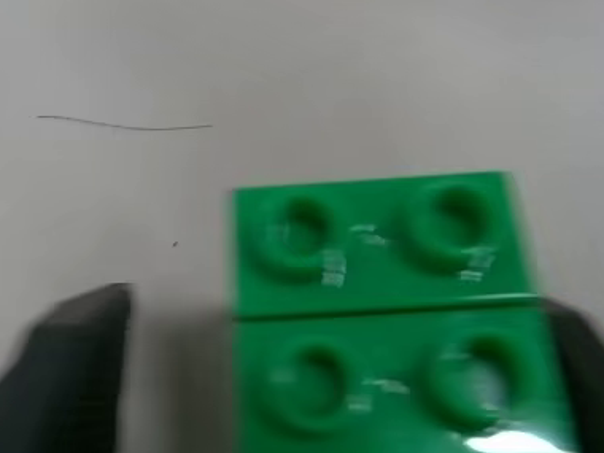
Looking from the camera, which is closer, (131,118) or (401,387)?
(401,387)

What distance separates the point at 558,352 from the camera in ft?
0.282

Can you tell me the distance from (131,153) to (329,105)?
0.039 metres

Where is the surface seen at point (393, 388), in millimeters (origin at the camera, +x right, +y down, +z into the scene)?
(10, 19, 72)

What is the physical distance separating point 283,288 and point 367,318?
11 mm

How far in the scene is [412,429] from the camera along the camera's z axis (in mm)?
70

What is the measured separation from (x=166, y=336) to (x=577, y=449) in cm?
5.9

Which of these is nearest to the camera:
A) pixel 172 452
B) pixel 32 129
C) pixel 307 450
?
pixel 307 450

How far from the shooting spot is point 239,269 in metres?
0.078

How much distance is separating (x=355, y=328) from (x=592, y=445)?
0.099 feet

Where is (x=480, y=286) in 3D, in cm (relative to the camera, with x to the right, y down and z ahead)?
(2.1, 0.7, 7.7)

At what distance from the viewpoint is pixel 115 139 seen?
0.394ft

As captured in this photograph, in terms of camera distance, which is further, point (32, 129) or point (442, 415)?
point (32, 129)

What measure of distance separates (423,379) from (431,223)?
0.019 metres

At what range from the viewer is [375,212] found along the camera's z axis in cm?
8.1

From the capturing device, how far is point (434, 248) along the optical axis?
77 millimetres

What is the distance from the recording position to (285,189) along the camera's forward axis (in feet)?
0.266

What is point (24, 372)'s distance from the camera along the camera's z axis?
0.070m

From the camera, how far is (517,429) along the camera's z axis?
73mm

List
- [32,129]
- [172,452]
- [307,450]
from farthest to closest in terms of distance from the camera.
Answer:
1. [32,129]
2. [172,452]
3. [307,450]

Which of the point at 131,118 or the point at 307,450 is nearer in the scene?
the point at 307,450

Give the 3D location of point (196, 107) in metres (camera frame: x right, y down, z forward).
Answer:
(-0.021, -0.023, 0.124)
